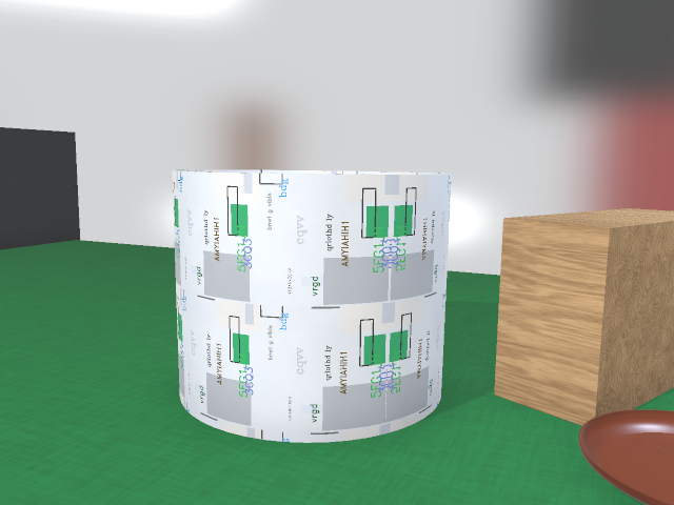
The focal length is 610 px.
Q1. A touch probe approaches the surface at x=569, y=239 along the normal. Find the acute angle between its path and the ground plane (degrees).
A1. 0 deg

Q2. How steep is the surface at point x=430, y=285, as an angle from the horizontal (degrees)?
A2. 90 deg

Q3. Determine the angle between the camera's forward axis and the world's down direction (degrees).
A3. 82 deg

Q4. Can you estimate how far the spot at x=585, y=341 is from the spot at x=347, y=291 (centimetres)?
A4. 18.9 cm

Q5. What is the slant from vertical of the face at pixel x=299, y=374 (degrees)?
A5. 0 deg

